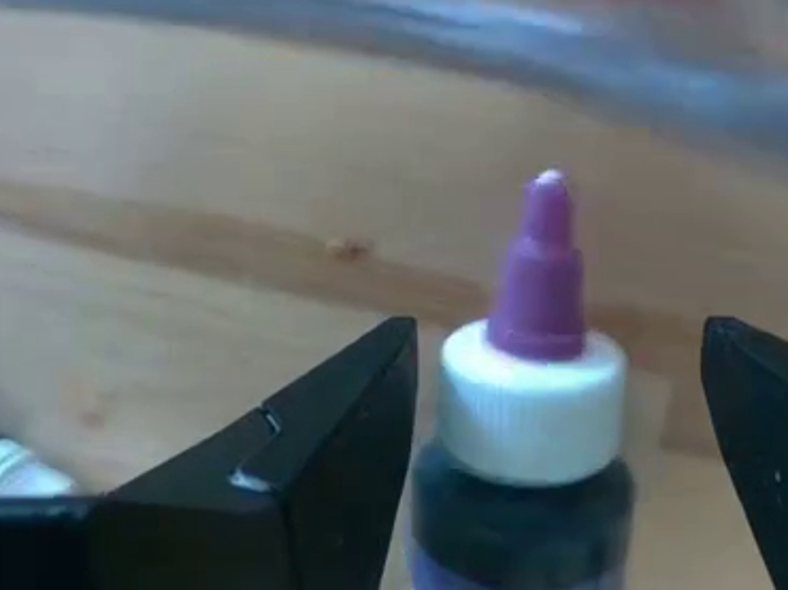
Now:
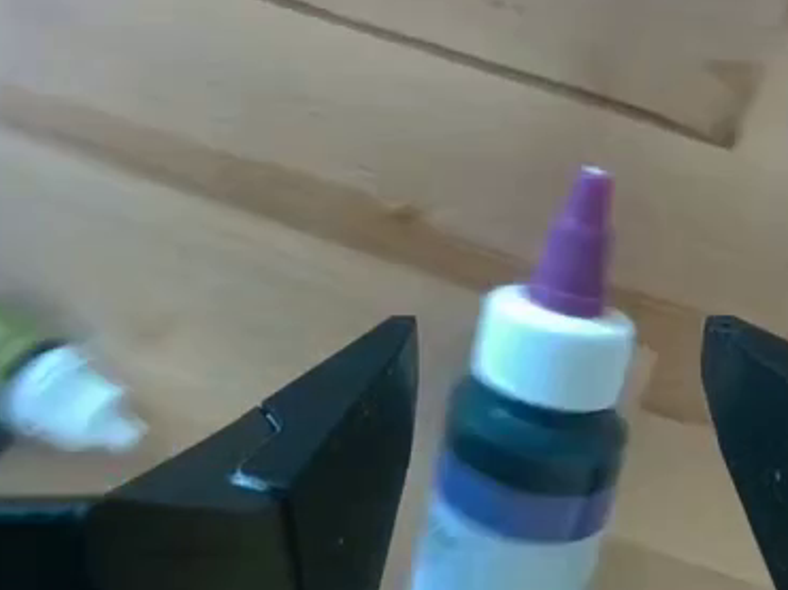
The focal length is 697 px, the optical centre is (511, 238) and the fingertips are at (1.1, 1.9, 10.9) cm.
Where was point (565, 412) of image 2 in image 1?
[551, 485]
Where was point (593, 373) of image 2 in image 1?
[581, 430]
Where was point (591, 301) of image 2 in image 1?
[569, 339]
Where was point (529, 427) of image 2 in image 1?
[511, 509]
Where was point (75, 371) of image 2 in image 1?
[13, 469]
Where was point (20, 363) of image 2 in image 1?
out of view
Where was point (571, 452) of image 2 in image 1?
[565, 537]
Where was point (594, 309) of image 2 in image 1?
[575, 348]
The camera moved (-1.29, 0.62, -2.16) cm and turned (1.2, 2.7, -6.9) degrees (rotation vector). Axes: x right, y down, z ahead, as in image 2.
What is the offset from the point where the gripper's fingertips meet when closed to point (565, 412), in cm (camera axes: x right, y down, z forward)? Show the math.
In image 1: (551, 485)
Lens distortion: small
Without the rotation = (551, 485) rotated by (-1.2, -2.7, 6.9) degrees = (487, 502)
Disparity in y = 502 - 412 = 90 px
Pixels from centre = 502 - 238 = 264 px
Depth = (focal length × move down - pixels from centre × move ahead) / disparity = (697 × 0.62 - 264 × (-2.16)) / 90 = (432.14 - (-570.24)) / 90 = 1002.38 / 90 = 11.1 cm
Right of the camera = (x - centre x) × depth / focal length = (565 - 511) × 11.1 / 697 = 0.9 cm
Down from the camera = (y - centre y) × depth / focal length = (412 - 238) × 11.1 / 697 = 2.8 cm
From the fingertips = (right, down, depth) - fingertips = (0.9, 2.8, 11.1) - (1.1, 1.9, 10.9) = (-0.2, 0.9, 0.2) cm
If I closed now, would that point be between the fingertips? yes
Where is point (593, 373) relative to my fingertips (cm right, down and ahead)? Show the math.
In image 1: (581, 430)
Lens distortion: small
Without the rotation = (581, 430) rotated by (-1.2, -2.7, 6.9) degrees = (524, 450)
Disparity in y = 450 - 373 = 77 px
Pixels from centre = 450 - 238 = 212 px
Depth = (focal length × move down - pixels from centre × move ahead) / disparity = (697 × 0.62 - 212 × (-2.16)) / 77 = (432.14 - (-457.92)) / 77 = 890.06 / 77 = 11.6 cm
Right of the camera = (x - centre x) × depth / focal length = (593 - 511) × 11.6 / 697 = 1.4 cm
Down from the camera = (y - centre y) × depth / focal length = (373 - 238) × 11.6 / 697 = 2.2 cm
From the fingertips = (right, down, depth) - fingertips = (1.4, 2.2, 11.6) - (1.1, 1.9, 10.9) = (0.3, 0.3, 0.7) cm
If I closed now, would that point be between the fingertips? yes
